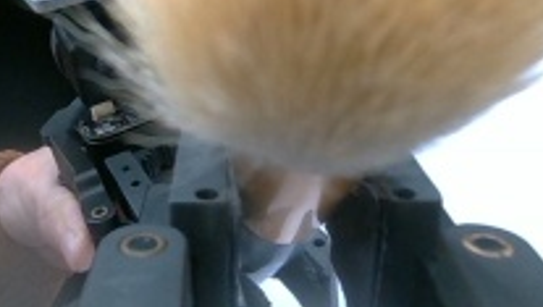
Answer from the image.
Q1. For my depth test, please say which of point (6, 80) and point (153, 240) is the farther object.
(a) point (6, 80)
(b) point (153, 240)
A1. (a) point (6, 80)

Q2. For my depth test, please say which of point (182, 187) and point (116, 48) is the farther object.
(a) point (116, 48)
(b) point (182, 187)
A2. (a) point (116, 48)

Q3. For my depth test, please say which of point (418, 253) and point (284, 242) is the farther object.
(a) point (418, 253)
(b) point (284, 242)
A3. (b) point (284, 242)

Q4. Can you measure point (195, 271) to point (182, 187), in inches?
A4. 0.5 inches

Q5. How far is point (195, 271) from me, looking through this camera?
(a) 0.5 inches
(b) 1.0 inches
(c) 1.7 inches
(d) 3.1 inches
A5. (d) 3.1 inches

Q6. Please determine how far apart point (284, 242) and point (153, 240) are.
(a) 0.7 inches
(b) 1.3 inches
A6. (b) 1.3 inches

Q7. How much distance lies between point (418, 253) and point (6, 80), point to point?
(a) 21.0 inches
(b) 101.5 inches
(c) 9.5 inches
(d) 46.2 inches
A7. (d) 46.2 inches

